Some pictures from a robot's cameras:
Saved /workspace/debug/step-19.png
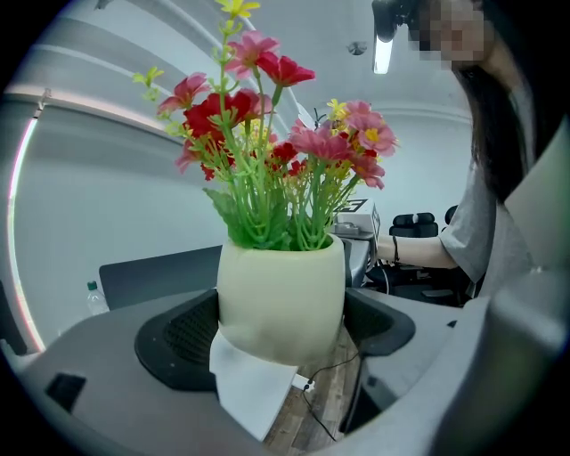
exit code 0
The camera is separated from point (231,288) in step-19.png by 7.5 cm.
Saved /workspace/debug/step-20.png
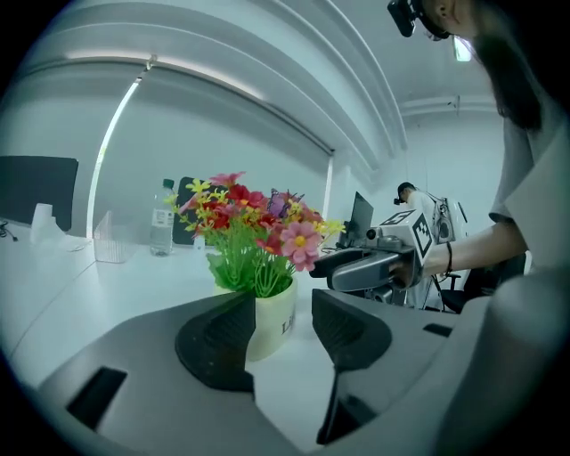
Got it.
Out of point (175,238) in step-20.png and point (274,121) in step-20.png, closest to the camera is point (175,238) in step-20.png.
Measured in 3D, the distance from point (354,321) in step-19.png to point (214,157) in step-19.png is 14.2 cm.
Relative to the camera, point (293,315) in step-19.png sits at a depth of 6.8 cm.
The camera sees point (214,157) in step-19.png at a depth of 7.0 cm.
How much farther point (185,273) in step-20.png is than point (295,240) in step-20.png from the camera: 16.8 cm.
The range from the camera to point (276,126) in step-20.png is 89.5 cm.
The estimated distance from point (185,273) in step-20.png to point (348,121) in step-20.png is 163.3 cm.
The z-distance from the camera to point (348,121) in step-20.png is 105.0 cm.
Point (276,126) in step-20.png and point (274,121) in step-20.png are 4.6 cm apart.
